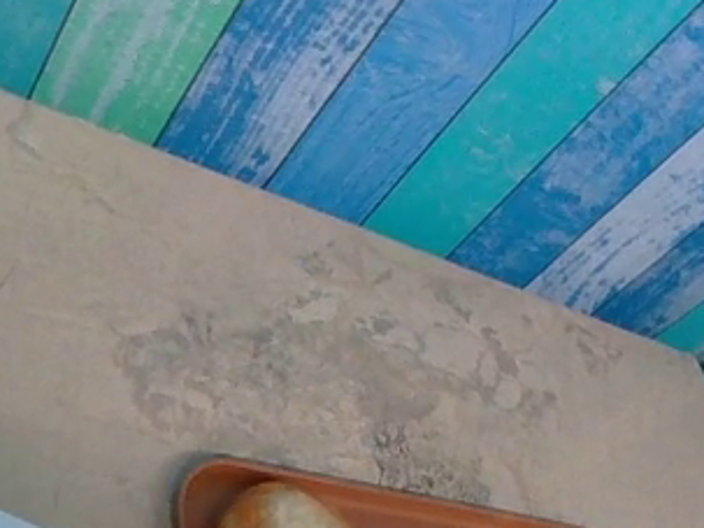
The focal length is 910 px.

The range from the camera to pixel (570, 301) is 0.891 m.
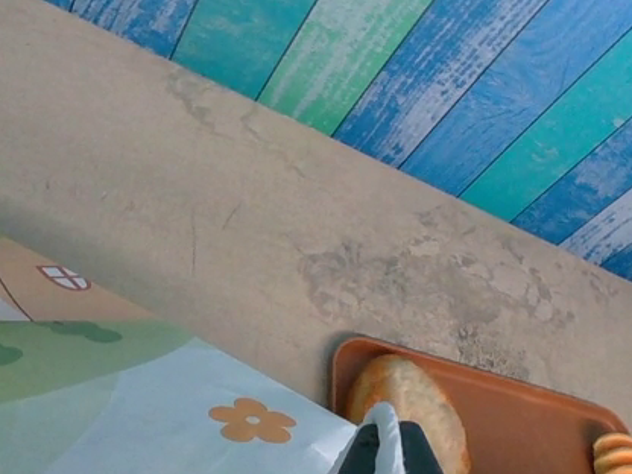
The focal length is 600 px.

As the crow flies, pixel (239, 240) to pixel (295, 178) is 0.111 m.
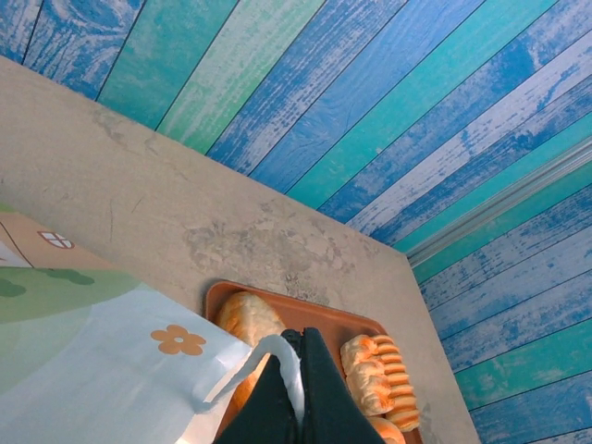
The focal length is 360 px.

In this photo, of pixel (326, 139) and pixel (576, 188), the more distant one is pixel (576, 188).
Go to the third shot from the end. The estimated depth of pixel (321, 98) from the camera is 0.666 m.
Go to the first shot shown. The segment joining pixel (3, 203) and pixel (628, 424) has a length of 0.544 m.
